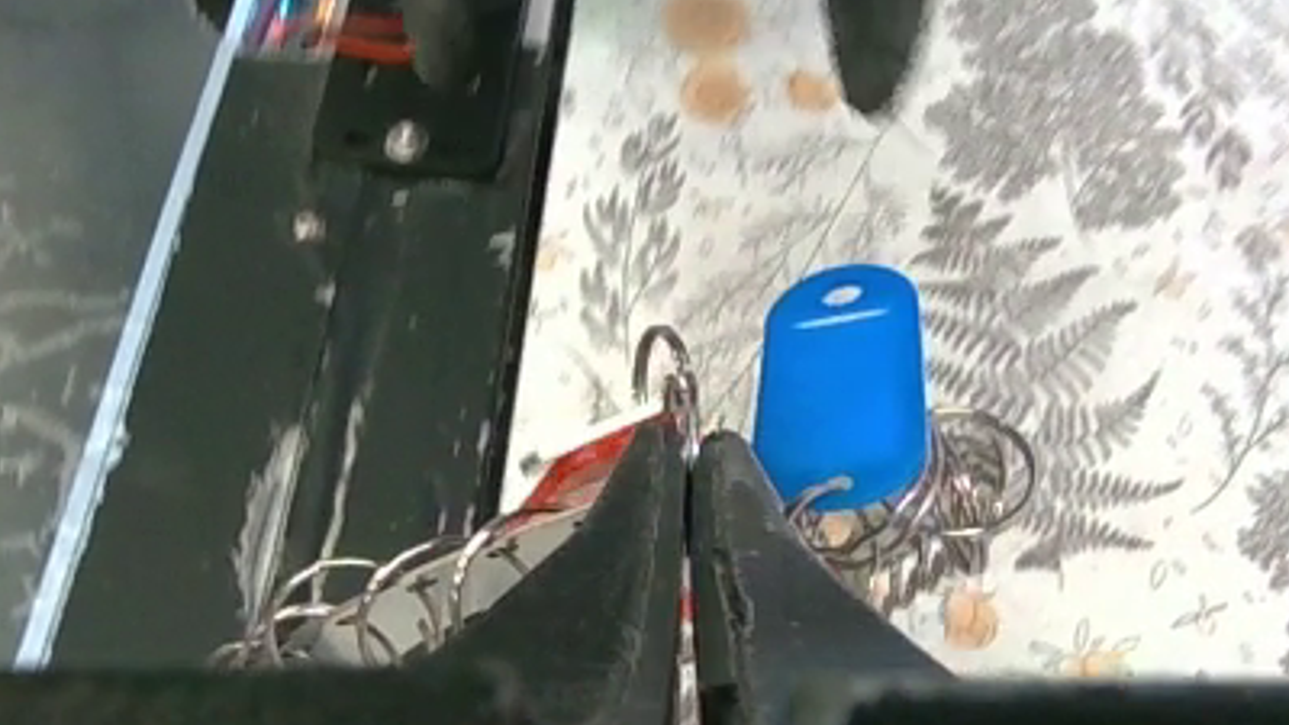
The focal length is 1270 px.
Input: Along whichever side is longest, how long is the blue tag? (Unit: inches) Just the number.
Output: 1.2
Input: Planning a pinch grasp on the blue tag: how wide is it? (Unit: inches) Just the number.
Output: 0.8
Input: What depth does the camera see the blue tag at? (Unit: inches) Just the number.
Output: 6.1
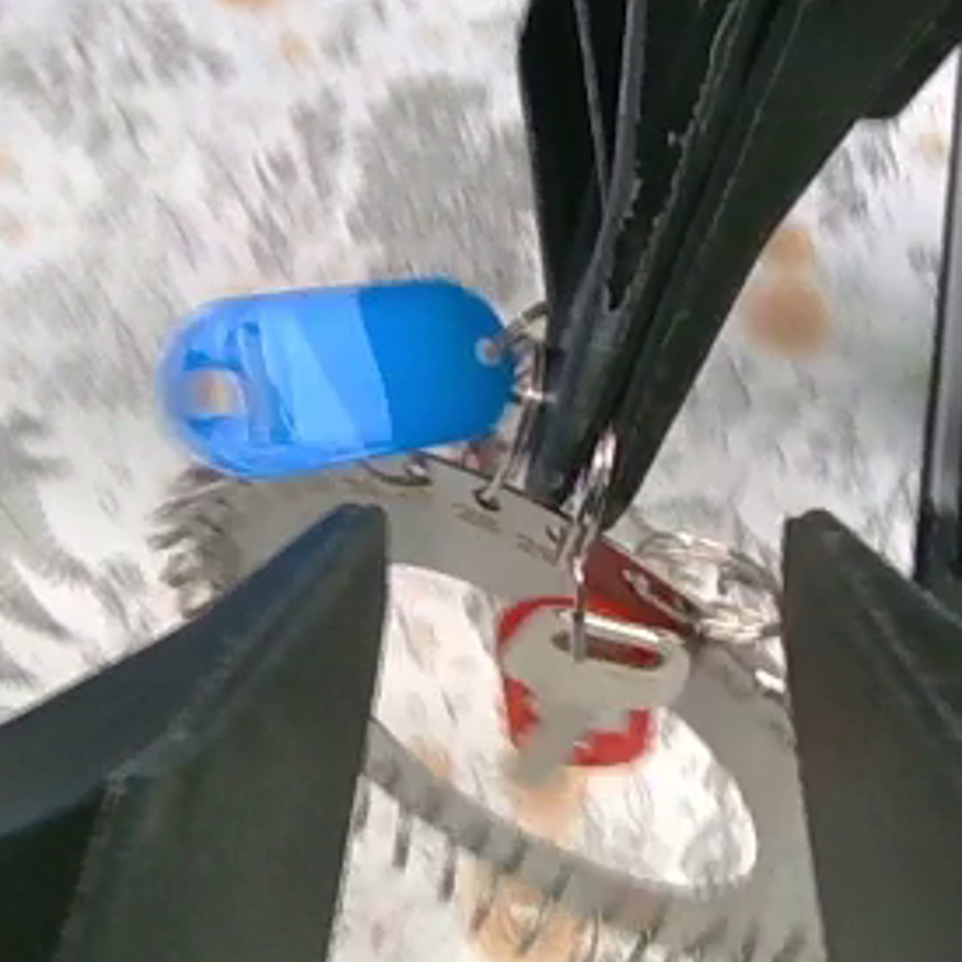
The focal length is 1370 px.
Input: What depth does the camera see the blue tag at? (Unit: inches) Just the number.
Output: 6.5
